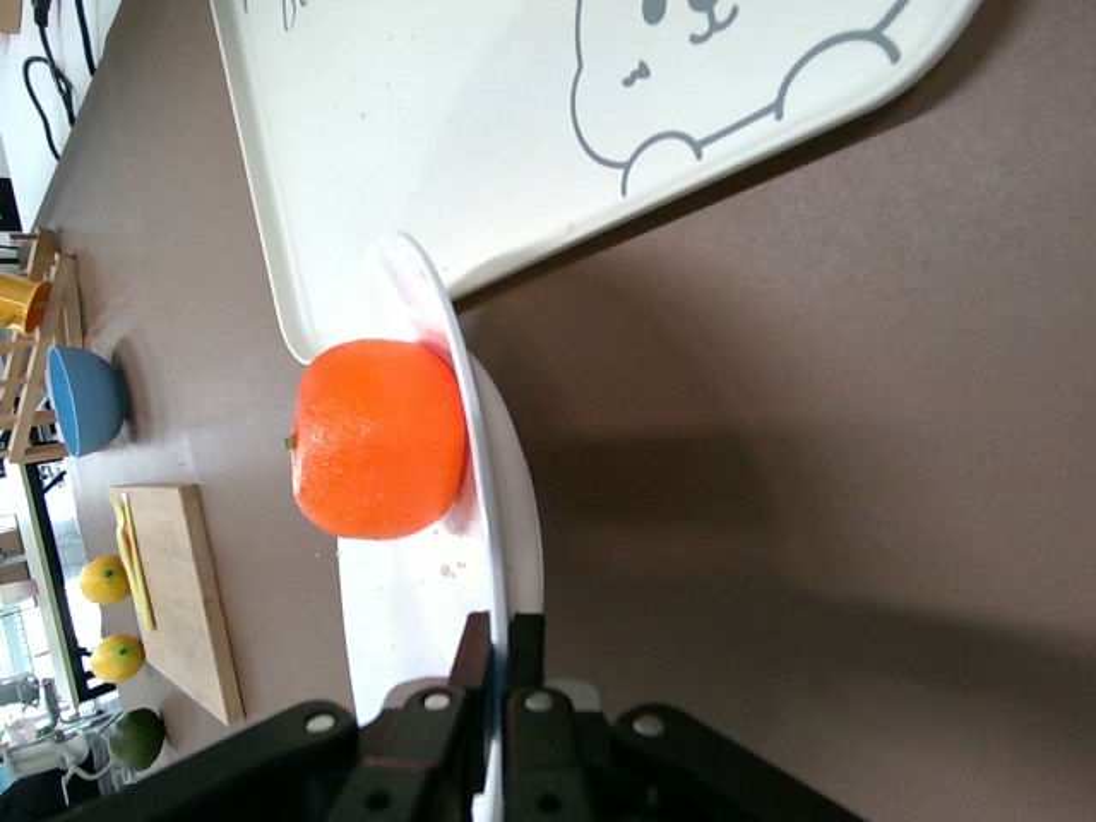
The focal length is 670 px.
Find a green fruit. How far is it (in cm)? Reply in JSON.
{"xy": [134, 737], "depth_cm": 91.7}
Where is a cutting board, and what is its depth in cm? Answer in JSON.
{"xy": [189, 649], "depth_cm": 68.9}
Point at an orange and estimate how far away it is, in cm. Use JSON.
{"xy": [379, 437], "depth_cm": 20.4}
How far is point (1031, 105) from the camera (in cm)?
14.3
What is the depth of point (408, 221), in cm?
30.7
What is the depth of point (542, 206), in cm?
24.5
